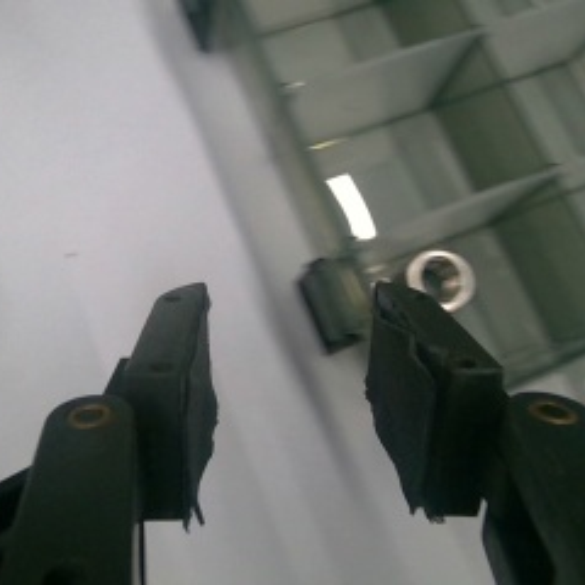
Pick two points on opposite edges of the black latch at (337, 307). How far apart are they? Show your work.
Physical span: about 2.5 cm
Opposite edges: (319, 262), (353, 343)
Span in the image = sqrt((353 - 319)^2 + (343 - 262)^2) = 88 px
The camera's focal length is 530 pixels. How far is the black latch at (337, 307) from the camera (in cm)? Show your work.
Depth = focal length * physical span / span in the image = 530 * 2.5 / 88 = 15.1 cm
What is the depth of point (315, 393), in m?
0.172
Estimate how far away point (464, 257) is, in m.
0.183
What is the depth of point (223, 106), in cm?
19.3
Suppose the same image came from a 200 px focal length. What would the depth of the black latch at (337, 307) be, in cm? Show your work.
Depth = focal length * physical span / span in the image = 200 * 2.5 / 88 = 5.7 cm
